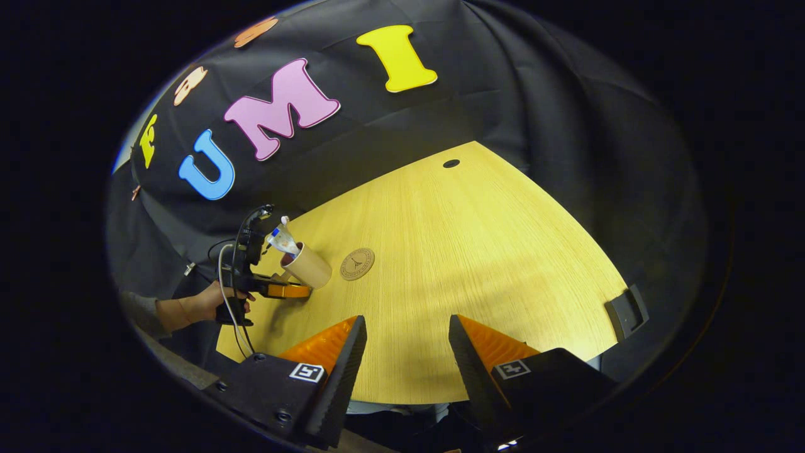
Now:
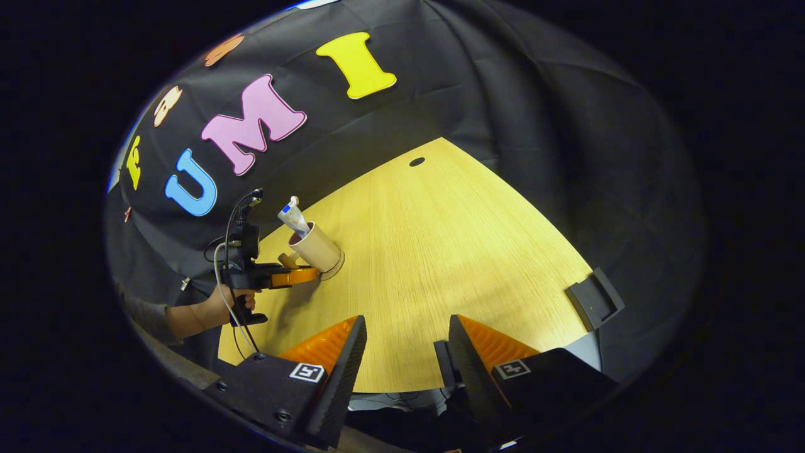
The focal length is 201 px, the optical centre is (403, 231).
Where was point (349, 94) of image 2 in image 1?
[388, 87]
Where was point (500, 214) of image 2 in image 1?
[544, 224]
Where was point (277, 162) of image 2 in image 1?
[303, 149]
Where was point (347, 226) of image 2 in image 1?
[373, 223]
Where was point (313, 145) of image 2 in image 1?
[344, 135]
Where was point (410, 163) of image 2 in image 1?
[444, 164]
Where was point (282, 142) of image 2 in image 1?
[311, 129]
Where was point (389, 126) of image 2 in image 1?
[425, 124]
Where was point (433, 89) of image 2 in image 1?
[473, 91]
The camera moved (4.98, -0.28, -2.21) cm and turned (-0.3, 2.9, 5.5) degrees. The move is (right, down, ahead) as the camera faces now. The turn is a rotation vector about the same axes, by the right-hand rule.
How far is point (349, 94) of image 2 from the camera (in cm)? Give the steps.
Same point in image 1: (388, 87)
Lens distortion: too large to triangulate
Depth by eye ≈ 47.0 cm
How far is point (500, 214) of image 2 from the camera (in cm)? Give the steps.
Same point in image 1: (544, 224)
Lens distortion: too large to triangulate
Depth by eye ≈ 28.5 cm
